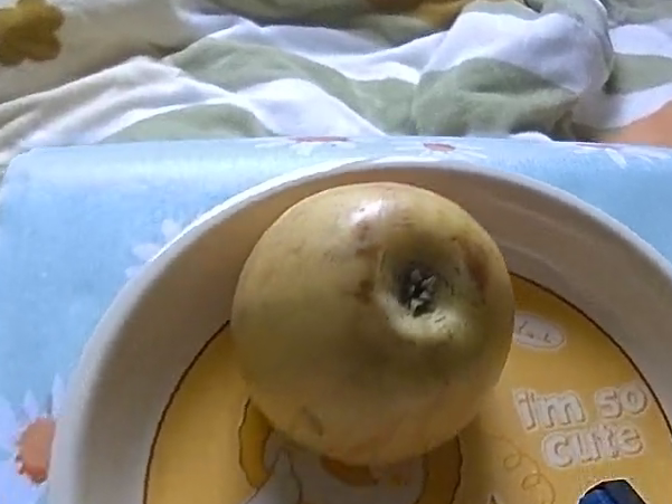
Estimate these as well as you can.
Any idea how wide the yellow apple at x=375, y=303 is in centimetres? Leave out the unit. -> 6.5
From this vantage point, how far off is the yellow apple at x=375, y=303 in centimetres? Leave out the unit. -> 14.4
